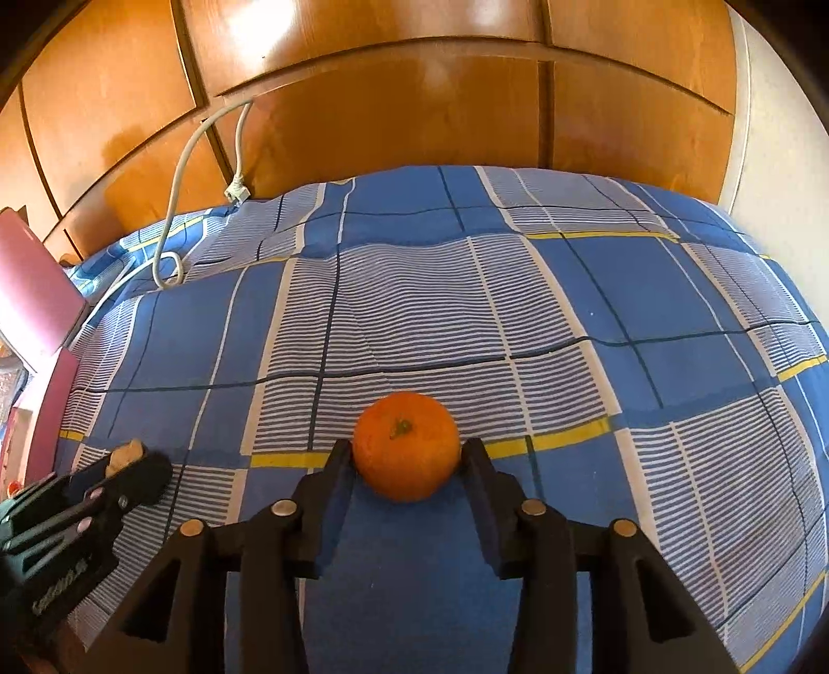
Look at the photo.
Width across the orange, please. Measure in cm. Return JSON.
Answer: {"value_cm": 3.9}
Along the viewing direction, how far away is the orange (cm)? Return JSON.
Answer: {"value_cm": 10.2}
